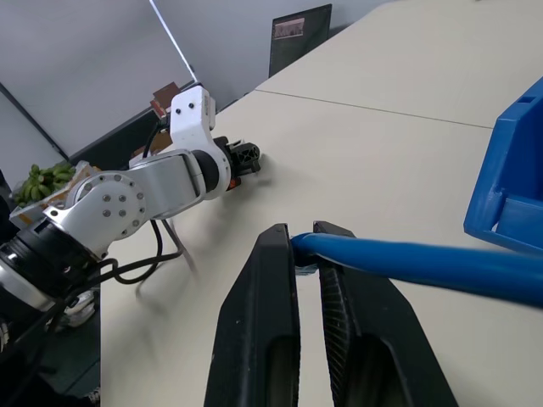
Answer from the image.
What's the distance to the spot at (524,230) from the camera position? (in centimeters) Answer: I'd say 14.7 centimeters.
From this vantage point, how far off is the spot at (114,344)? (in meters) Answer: I'd say 0.301 meters.
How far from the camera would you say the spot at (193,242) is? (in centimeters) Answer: The spot at (193,242) sits about 36.9 centimeters away.
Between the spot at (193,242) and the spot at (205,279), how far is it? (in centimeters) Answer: I get 6.5 centimeters.
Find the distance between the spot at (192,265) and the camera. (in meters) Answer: Maybe 0.340 meters.
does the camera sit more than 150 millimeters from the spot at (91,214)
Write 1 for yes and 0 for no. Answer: 1
